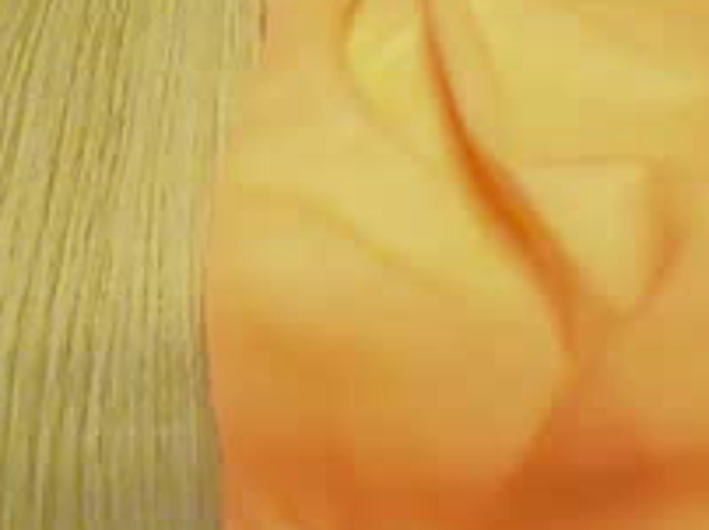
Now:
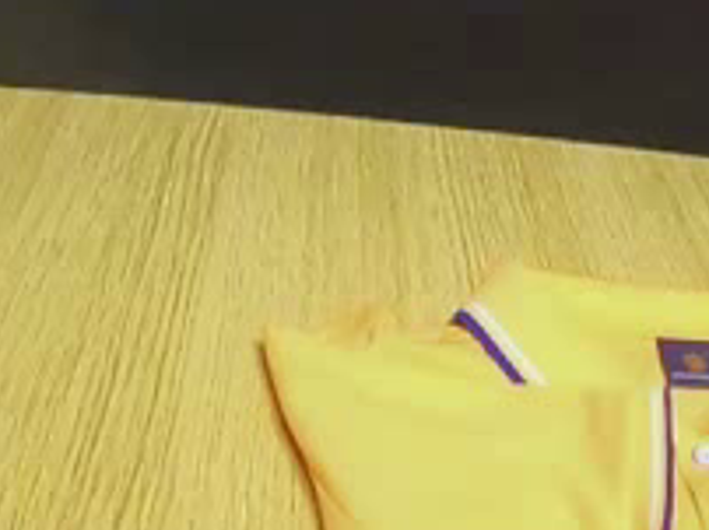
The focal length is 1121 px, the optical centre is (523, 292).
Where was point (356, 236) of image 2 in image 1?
out of view
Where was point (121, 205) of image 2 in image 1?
out of view
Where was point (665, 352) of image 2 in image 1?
out of view
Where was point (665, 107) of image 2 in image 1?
out of view
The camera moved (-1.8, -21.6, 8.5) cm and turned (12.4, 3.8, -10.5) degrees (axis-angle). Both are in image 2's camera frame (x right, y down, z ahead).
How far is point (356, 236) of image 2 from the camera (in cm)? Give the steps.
Match in image 1: out of view, so can't triangulate
Depth: about 49.7 cm
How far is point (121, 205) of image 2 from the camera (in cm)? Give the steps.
Match in image 1: out of view, so can't triangulate
Depth: about 48.4 cm
